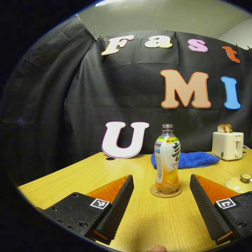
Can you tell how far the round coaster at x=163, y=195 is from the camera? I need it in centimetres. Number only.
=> 21.0
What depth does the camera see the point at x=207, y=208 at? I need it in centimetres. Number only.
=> 5.0
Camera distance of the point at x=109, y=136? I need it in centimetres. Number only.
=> 70.5
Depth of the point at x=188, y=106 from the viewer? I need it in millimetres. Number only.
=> 636
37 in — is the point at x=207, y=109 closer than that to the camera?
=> Yep
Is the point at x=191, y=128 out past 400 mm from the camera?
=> Yep
